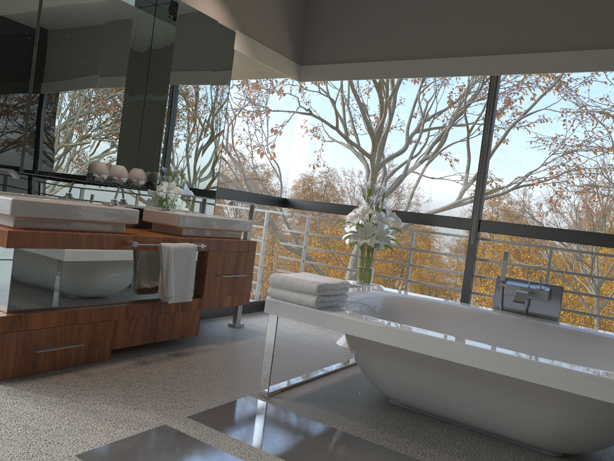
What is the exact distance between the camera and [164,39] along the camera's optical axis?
12.3 feet

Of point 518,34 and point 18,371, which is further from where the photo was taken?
point 518,34

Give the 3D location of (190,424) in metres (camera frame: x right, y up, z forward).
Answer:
(-0.50, -0.85, 2.28)

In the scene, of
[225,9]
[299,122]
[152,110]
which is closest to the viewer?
[152,110]

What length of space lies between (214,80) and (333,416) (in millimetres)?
2660

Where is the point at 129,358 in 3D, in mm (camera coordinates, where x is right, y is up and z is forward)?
(-1022, -769, 3068)

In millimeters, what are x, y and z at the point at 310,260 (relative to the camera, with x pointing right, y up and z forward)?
(112, -1191, 18101)

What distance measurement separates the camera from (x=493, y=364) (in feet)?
7.00

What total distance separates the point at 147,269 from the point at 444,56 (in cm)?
282

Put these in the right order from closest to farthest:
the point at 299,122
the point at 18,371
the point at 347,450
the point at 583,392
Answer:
1. the point at 583,392
2. the point at 347,450
3. the point at 18,371
4. the point at 299,122

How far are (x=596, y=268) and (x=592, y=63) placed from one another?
1228 inches

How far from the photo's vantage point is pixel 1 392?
235cm

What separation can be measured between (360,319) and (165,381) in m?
1.10

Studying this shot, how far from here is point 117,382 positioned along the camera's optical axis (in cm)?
267

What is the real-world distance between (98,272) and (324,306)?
4.19 feet

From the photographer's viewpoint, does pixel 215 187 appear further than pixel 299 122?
No

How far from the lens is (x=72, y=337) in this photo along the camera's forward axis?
2.78 metres

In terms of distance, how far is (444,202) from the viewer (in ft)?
20.0

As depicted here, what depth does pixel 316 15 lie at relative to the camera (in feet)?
16.3

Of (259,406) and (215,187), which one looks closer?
(259,406)

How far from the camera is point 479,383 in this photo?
2.39m

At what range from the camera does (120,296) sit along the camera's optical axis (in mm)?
3067

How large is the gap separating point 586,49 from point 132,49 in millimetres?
3158
